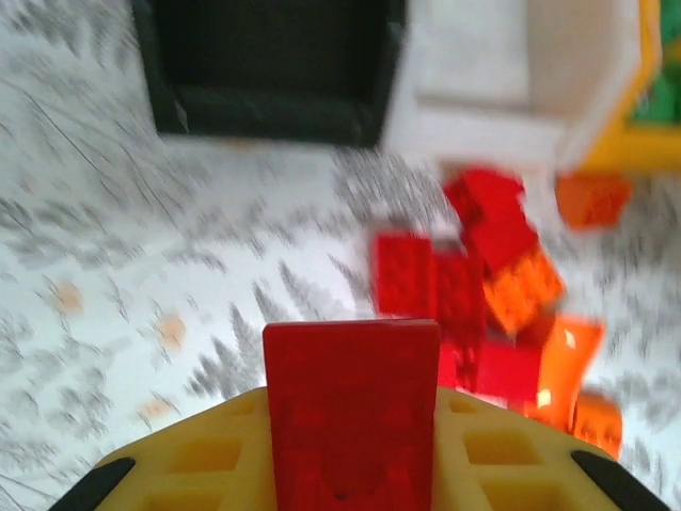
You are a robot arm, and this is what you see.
- Which is farther away in this picture, the red brick seen at 351,405 or the point at 501,236?
- The point at 501,236
- Check whether the point at 163,333 lies at a greater depth than the point at 328,405. Write 1 for yes and 0 for no.
- 1
- Estimate how far from the lens the point at 421,315 is. Use cm. Roughly is fine.
- Around 23cm
- How far apart, point to point, are the point at 501,236 and the red brick seen at 351,405 in cm? Roughly is fine.
- Around 21cm
- How far is the point at 328,405 away from the point at 667,195 in cm? Roughly is fine.
- Around 33cm
- Would you say the point at 296,288 or the point at 667,195 is farther from the camera?
- The point at 667,195
- Camera-to-point at 478,313 range in cm? Roughly is fine.
- Around 24cm
